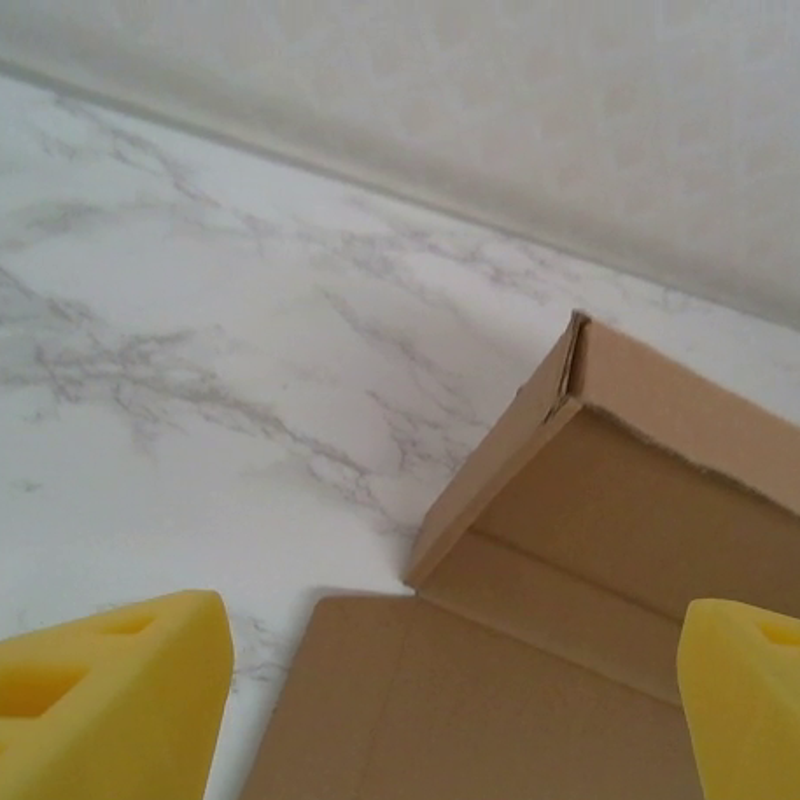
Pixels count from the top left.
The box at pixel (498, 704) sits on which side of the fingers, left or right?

right

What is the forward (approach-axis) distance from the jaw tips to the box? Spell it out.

fifteen centimetres

